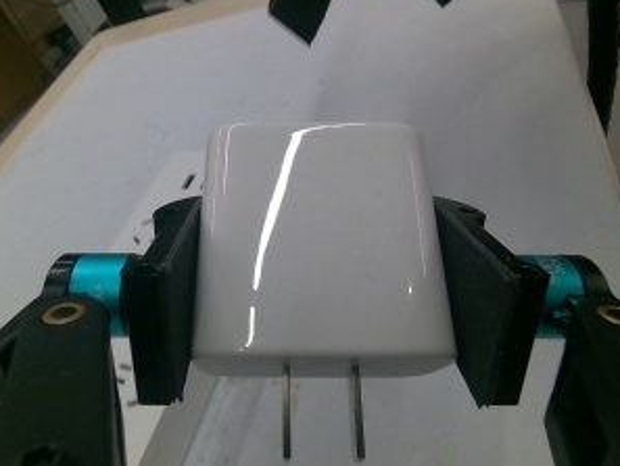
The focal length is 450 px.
Give me the range from the camera to the point at <287, 55>. Answer in centimetres. Use a full sentence. Answer: From the viewpoint of this photo, the point at <287, 55> is 40.7 centimetres away.
Can you tell if the charger at <318, 249> is closer to the camera than the point at <289, 84>? Answer: Yes.
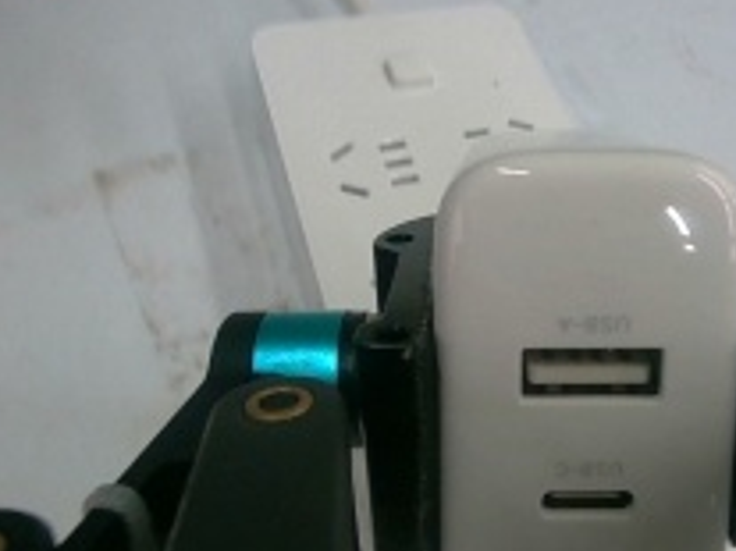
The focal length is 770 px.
Give me the range from the camera to the point at <176, 300>. Answer in centimetres. Use a full sentence. Answer: From the viewpoint of this photo, the point at <176, 300> is 22.6 centimetres away.
Can you tell if the point at <620, 325> is closer to the camera than the point at <410, 264>? Answer: Yes.
